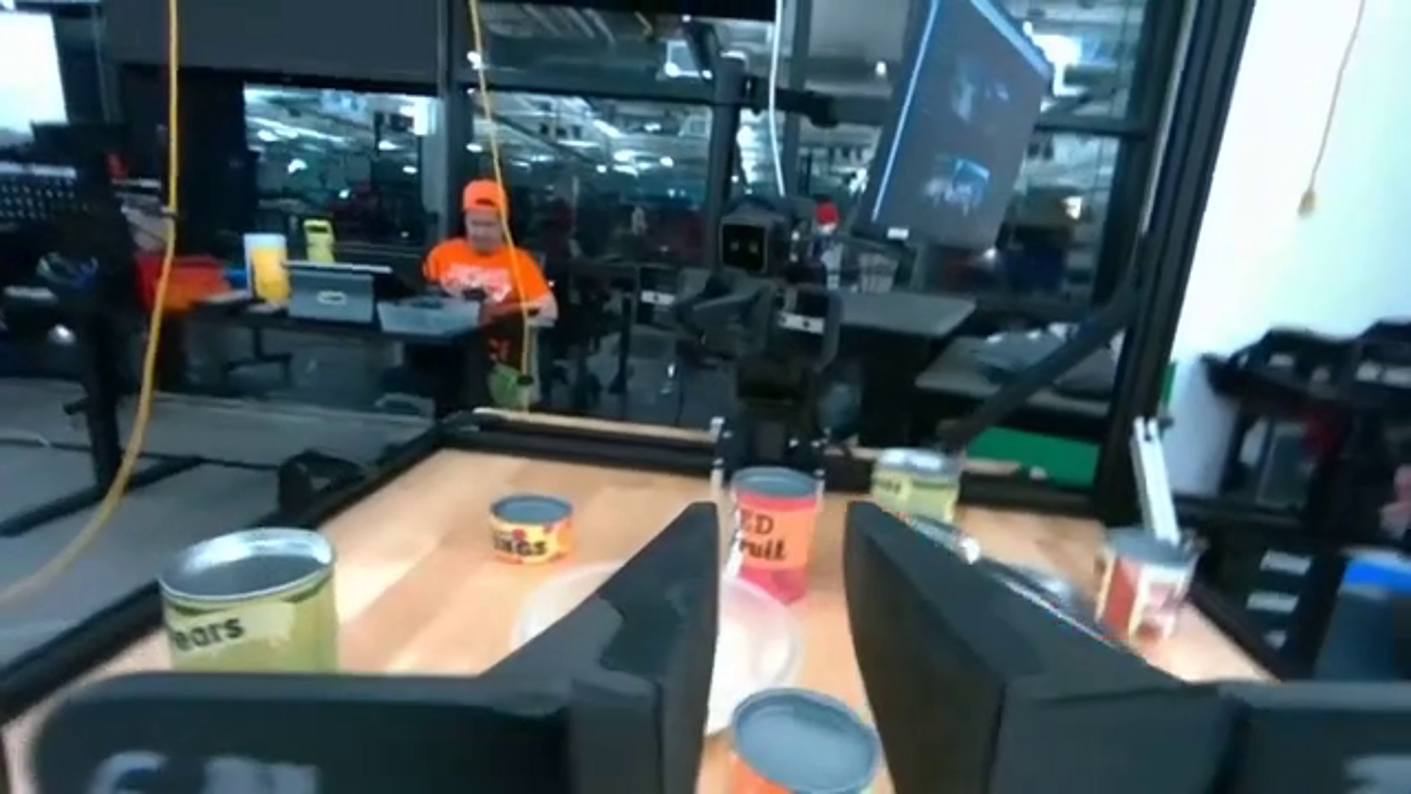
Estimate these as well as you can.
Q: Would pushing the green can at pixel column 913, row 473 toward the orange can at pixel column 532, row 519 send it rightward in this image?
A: no
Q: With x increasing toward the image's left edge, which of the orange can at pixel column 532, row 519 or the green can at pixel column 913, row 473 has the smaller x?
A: the green can
